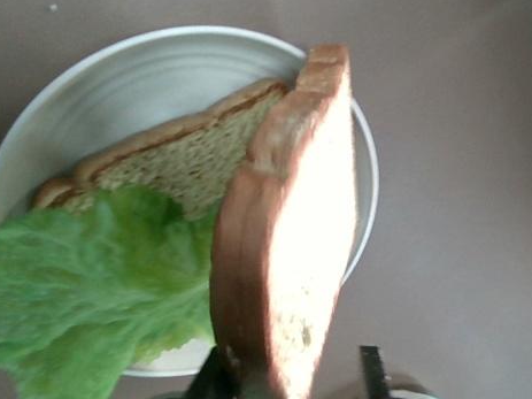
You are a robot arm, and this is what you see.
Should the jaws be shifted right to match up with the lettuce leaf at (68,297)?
Nope
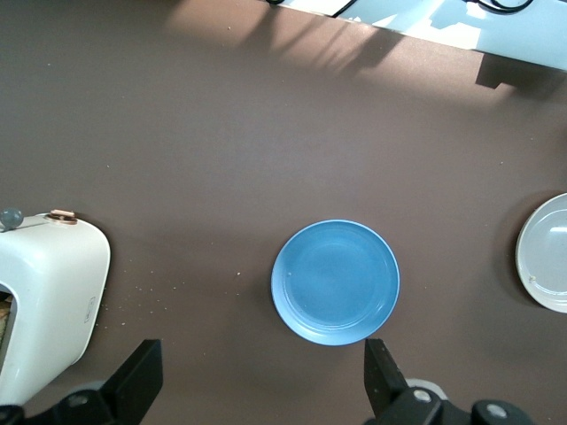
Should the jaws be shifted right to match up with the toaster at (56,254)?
Nope
